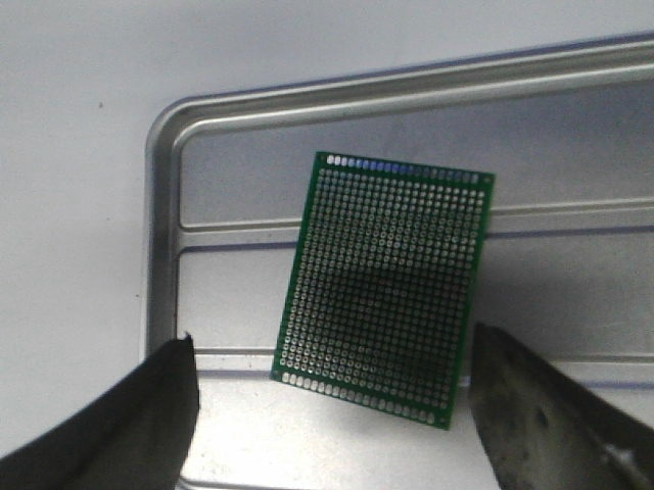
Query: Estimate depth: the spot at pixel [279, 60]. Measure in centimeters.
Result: ~19.2 cm
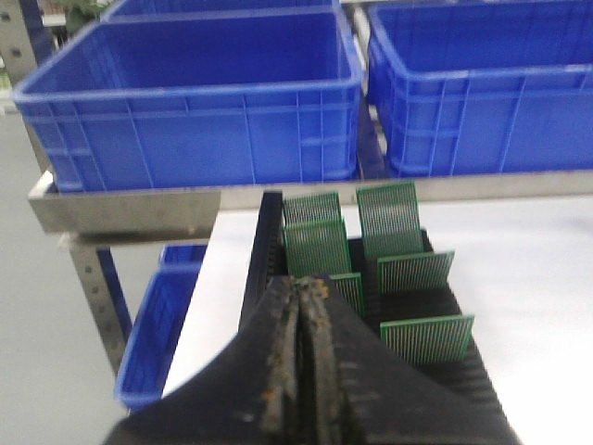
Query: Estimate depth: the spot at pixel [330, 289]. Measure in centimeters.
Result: ~10.8 cm
